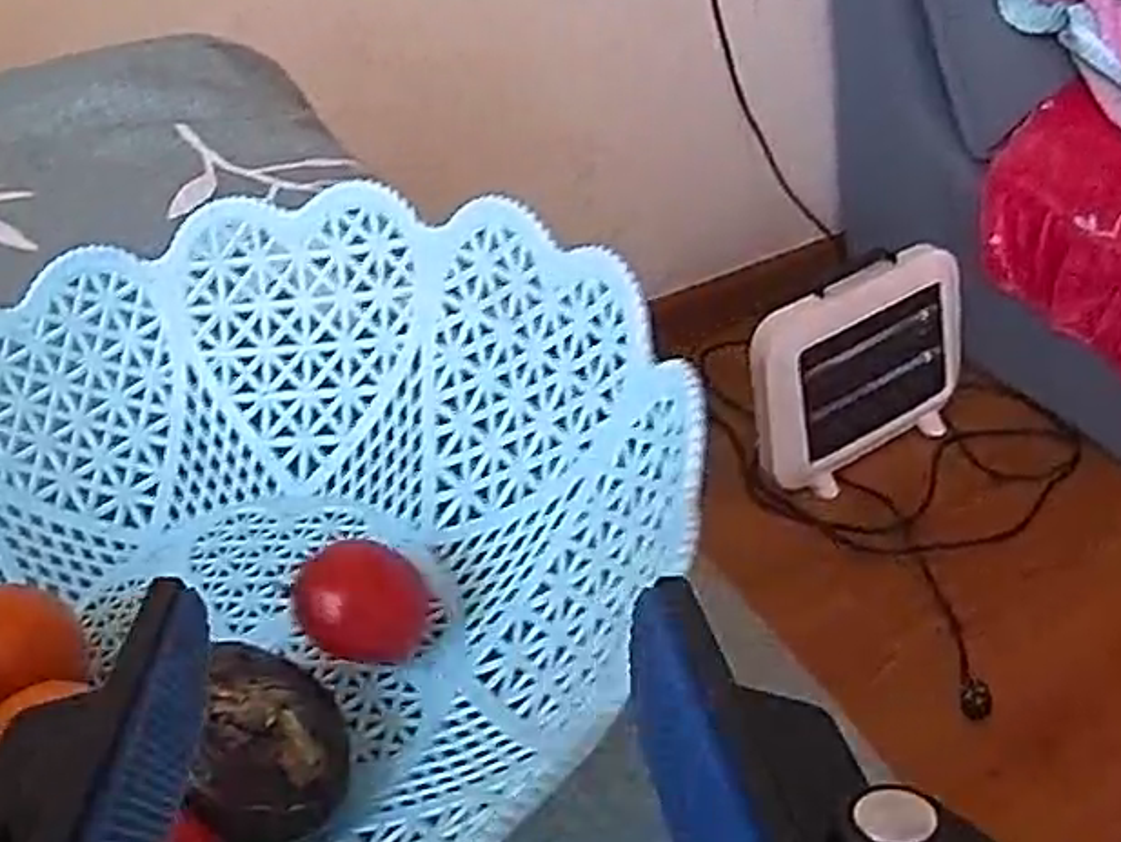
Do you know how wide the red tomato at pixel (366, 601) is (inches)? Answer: About 1 in.
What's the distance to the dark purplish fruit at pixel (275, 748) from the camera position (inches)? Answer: About 7 in.
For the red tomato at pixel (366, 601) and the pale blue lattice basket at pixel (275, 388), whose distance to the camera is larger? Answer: The pale blue lattice basket.
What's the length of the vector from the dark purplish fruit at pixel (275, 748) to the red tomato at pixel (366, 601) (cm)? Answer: About 4 cm.
